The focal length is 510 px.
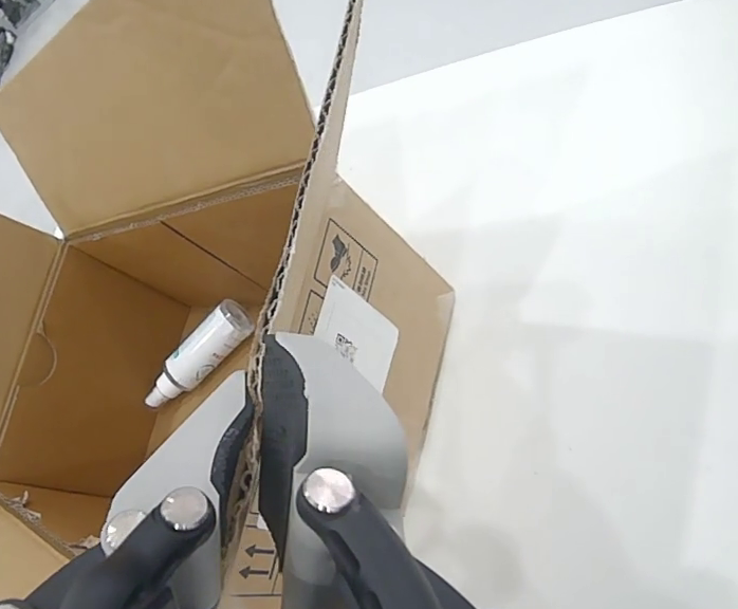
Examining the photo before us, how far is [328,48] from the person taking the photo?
70.02 inches

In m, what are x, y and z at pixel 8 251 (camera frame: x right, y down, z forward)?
(-0.261, -0.042, 0.331)

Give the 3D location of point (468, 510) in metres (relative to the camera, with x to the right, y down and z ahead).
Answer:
(0.059, 0.123, 0.305)

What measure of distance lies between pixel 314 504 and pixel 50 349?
359mm

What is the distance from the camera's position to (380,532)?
0.254 ft

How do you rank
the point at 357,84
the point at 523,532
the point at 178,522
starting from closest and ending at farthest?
1. the point at 178,522
2. the point at 523,532
3. the point at 357,84

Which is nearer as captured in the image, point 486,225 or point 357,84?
point 486,225

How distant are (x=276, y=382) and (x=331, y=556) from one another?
0.143 ft

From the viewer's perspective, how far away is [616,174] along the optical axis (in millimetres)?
358

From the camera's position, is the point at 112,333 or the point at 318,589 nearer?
the point at 318,589

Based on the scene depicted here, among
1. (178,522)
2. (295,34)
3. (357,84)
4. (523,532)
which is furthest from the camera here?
(295,34)

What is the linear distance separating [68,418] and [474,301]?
31.9cm

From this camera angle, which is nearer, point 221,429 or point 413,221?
point 221,429

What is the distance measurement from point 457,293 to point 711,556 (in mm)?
204

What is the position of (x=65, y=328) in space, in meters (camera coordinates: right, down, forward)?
(-0.237, 0.016, 0.359)

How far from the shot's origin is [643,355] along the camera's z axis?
30.3 centimetres

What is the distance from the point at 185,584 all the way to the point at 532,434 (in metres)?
0.27

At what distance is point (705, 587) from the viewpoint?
0.795 feet

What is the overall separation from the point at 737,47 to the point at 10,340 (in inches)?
20.26

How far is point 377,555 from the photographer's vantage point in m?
0.07

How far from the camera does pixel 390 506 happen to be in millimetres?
94

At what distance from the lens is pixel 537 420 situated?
0.31m

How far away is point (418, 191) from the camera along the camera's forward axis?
1.421ft
